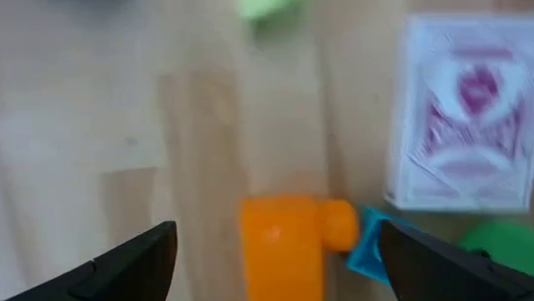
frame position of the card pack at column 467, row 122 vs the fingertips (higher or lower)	Higher.
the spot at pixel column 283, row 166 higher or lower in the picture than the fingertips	Higher.
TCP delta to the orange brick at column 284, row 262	0.5 centimetres to the right, 3.4 centimetres down and 3.0 centimetres forward.
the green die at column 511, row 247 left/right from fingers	10.9 centimetres to the right.
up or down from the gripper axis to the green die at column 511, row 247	Down.
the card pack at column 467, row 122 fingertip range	11.1 centimetres.
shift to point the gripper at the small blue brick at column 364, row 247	4.7 centimetres to the right and 3.1 centimetres down.
